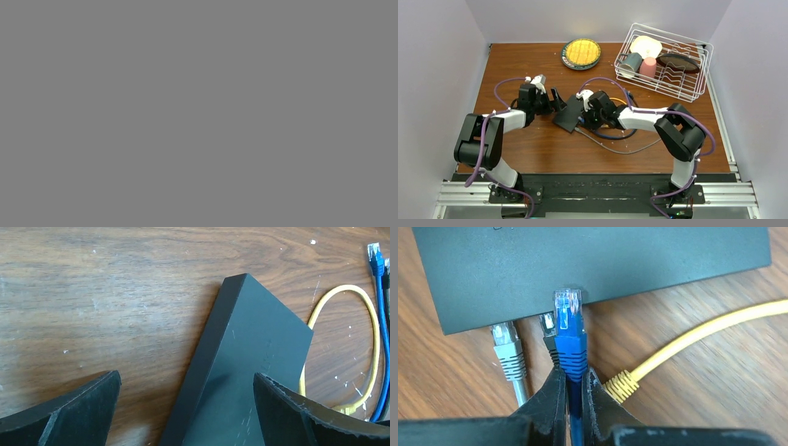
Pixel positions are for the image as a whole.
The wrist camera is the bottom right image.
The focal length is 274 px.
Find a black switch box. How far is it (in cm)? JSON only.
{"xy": [640, 245], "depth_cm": 11.8}
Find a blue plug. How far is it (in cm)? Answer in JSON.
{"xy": [570, 331], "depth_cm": 12.1}
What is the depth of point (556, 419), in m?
0.08
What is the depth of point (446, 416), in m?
0.18
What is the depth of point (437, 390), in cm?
18.2
